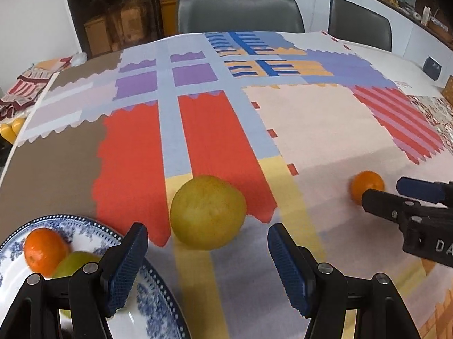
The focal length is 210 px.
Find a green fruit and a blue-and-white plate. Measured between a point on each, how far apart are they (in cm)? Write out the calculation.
Green fruit: at (207, 210), depth: about 12.0 cm
Blue-and-white plate: at (149, 332), depth: about 10.4 cm
Offset in the image plane: about 8.9 cm
Depth offset = 12.0 - 10.4 = 1.6 cm
Straight-line distance = sqrt(offset in the image plane^2 + depth offset^2) = sqrt(8.9^2 + 1.6^2) = 9.0 cm
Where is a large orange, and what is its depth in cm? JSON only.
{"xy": [365, 180], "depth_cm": 14.7}
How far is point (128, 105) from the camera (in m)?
0.255
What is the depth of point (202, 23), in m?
0.433
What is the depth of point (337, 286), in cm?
6.1
